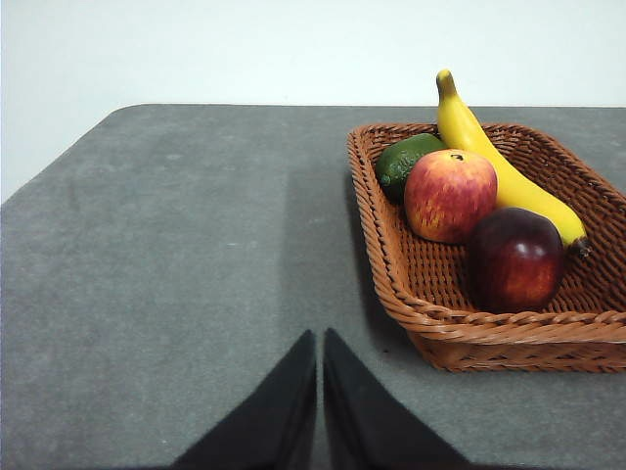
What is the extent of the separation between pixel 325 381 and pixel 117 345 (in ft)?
0.680

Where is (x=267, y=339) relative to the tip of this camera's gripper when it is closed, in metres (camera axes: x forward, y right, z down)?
(0.158, -0.035, 0.036)

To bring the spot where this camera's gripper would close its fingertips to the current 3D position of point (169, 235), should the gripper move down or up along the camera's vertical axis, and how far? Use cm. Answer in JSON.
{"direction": "up", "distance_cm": 3.0}

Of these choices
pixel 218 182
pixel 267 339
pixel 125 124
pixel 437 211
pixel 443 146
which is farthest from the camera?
pixel 125 124

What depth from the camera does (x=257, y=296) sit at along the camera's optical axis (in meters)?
0.316

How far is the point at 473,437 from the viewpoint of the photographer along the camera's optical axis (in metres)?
0.228

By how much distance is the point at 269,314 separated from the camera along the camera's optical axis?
301mm

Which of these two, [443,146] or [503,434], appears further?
[443,146]

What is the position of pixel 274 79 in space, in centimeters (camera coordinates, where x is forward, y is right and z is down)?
(68.3, -7.1, -23.9)

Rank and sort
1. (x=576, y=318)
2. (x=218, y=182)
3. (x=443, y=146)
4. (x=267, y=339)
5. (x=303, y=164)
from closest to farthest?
(x=576, y=318) → (x=267, y=339) → (x=443, y=146) → (x=218, y=182) → (x=303, y=164)

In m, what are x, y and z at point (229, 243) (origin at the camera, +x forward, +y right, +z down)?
(0.373, -0.077, 0.007)

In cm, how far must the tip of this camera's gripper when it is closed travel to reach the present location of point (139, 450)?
15.0

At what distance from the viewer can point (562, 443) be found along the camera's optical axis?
0.746ft

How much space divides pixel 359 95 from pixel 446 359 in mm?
543

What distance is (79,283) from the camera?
32.4cm

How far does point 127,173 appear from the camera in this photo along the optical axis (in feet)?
1.578

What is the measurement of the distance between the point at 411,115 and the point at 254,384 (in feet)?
1.745

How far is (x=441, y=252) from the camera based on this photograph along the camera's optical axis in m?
0.351

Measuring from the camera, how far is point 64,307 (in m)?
0.301

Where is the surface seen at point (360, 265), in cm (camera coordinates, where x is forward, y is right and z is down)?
(35.0, 3.1, 2.4)

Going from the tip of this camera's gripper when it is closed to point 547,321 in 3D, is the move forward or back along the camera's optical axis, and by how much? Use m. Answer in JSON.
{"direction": "forward", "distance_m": 0.090}

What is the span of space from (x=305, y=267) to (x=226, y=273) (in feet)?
0.199

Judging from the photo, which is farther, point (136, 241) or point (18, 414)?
point (136, 241)

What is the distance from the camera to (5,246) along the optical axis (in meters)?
0.360

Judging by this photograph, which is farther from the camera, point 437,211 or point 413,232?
point 413,232

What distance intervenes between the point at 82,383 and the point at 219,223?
181 millimetres

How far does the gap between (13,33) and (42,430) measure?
0.624 m
